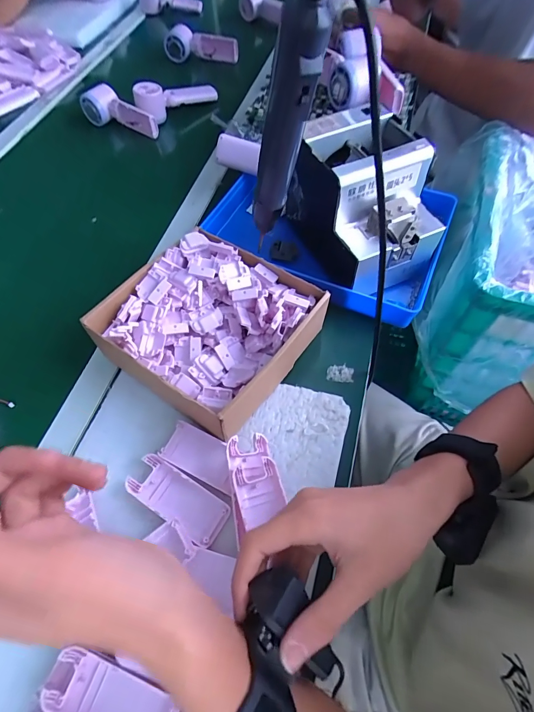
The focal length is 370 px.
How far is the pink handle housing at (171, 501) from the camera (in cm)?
37.0
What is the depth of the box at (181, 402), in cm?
43.7
